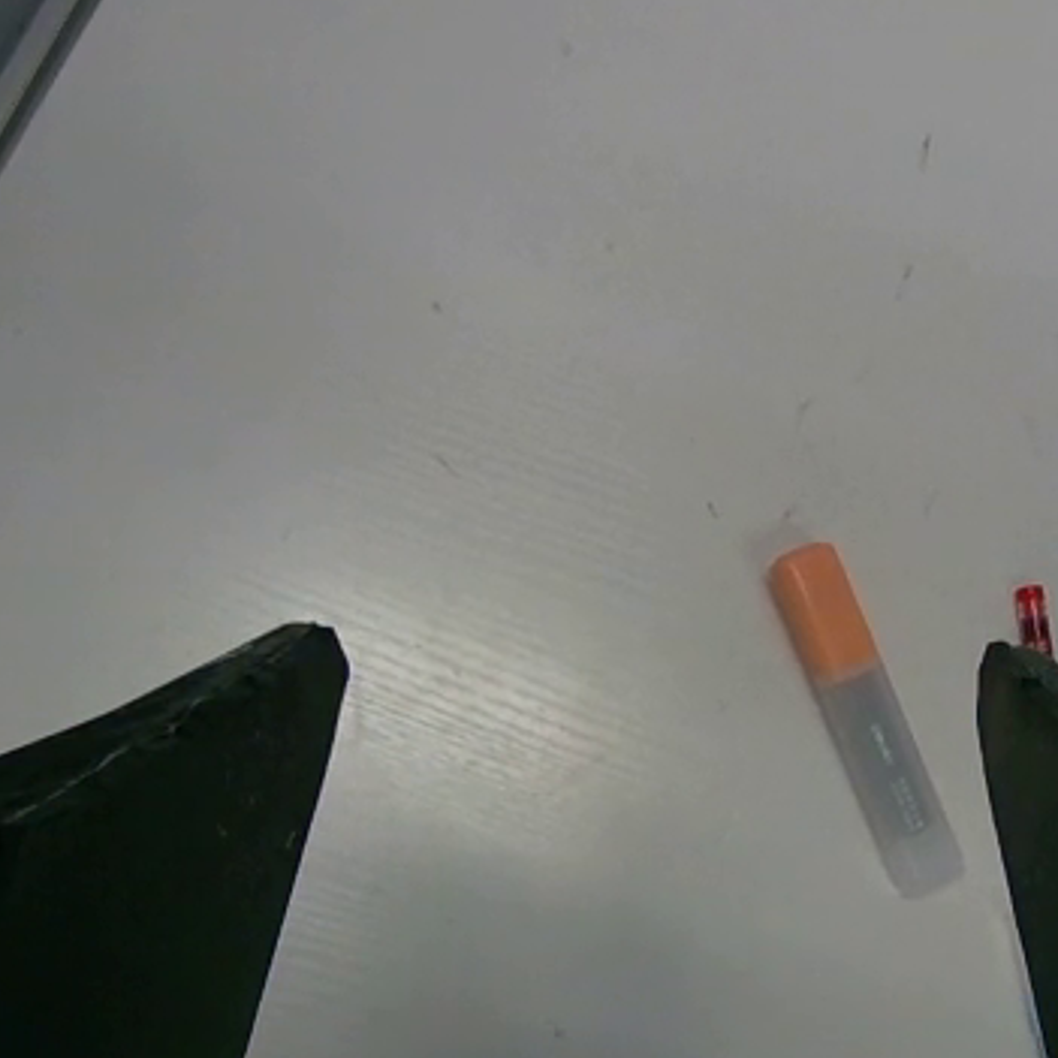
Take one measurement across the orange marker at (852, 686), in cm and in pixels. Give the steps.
Physical span: about 11.9 cm
Opposite edges: (796, 549), (934, 886)
Span in the image = sqrt((934 - 796)^2 + (886 - 549)^2) = 364 px
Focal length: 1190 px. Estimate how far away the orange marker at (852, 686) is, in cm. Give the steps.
Depth = focal length * physical span / span in the image = 1190 * 11.9 / 364 = 38.9 cm
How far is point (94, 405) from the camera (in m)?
0.375
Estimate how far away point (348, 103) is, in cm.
41.4
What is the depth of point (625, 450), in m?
0.401
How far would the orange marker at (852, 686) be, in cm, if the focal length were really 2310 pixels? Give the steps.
Depth = focal length * physical span / span in the image = 2310 * 11.9 / 364 = 75.5 cm
